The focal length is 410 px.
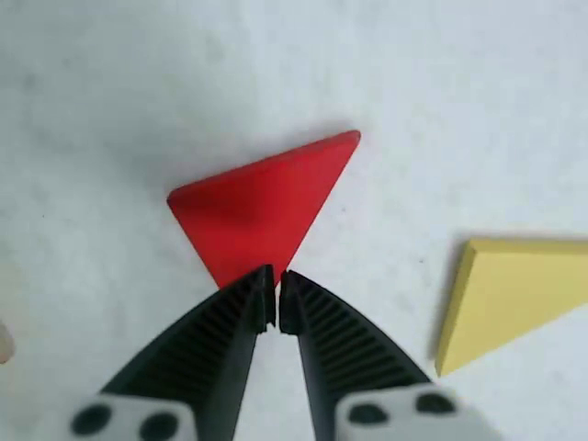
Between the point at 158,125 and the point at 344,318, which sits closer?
the point at 344,318

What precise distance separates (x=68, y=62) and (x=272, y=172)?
0.069 m

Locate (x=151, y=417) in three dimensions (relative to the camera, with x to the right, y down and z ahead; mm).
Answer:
(-27, 34, 73)

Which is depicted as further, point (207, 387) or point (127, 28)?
point (127, 28)

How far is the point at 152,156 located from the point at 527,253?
138 mm

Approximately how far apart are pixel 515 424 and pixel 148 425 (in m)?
0.194

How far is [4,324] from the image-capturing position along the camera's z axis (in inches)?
7.30

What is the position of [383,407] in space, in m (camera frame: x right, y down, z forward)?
(0.015, 0.034, 0.075)

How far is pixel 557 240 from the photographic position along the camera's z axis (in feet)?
0.482

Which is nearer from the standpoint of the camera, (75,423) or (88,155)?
(75,423)

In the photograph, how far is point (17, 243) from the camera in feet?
0.530

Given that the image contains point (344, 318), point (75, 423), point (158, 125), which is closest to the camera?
point (75, 423)

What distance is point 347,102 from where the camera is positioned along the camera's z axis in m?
0.125

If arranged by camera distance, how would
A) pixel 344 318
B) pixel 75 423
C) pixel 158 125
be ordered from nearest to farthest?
pixel 75 423 → pixel 344 318 → pixel 158 125

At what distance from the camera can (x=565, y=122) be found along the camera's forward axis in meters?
0.124

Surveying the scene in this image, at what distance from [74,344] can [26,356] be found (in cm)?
2.8

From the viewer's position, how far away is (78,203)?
0.150 m

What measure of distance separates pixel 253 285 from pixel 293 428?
15.6 cm

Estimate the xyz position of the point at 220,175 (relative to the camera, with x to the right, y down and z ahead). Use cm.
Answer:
(-2.8, -1.5, 13.8)

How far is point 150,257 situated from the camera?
6.32 inches

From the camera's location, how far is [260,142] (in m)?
0.133

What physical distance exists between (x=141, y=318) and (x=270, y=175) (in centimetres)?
9.2

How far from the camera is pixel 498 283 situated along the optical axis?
160 millimetres
